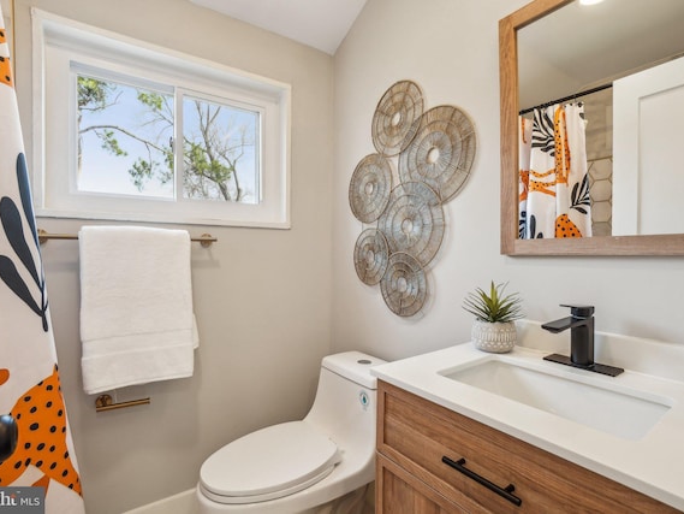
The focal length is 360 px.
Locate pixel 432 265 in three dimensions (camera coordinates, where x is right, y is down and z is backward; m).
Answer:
(0.34, 0.03, -1.36)

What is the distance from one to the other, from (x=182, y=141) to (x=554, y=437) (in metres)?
1.68

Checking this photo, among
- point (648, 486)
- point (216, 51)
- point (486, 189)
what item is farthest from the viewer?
point (216, 51)

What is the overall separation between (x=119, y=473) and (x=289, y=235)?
1186mm

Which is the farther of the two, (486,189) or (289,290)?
(289,290)

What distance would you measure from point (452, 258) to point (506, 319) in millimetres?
298

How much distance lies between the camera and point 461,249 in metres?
1.26

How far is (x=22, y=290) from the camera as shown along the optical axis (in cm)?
87

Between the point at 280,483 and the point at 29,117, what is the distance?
1469 mm

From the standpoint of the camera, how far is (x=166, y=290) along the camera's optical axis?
1.39 m

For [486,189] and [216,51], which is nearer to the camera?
[486,189]

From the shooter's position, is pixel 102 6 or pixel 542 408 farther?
pixel 102 6

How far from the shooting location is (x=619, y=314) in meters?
0.91

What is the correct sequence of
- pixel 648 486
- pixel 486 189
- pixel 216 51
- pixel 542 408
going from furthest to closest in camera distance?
pixel 216 51
pixel 486 189
pixel 542 408
pixel 648 486

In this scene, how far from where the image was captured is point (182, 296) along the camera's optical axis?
141 cm

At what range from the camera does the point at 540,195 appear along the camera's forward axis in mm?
1056

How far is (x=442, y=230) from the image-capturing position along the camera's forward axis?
4.30 ft

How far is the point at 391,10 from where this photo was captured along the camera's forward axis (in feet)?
5.06

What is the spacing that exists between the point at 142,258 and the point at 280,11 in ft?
4.11

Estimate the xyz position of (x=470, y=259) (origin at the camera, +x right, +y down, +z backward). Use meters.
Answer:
(0.45, 0.01, -1.23)

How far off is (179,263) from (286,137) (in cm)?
79

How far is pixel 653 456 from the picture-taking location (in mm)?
529

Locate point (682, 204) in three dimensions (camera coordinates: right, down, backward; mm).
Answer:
(777, -121, -806)
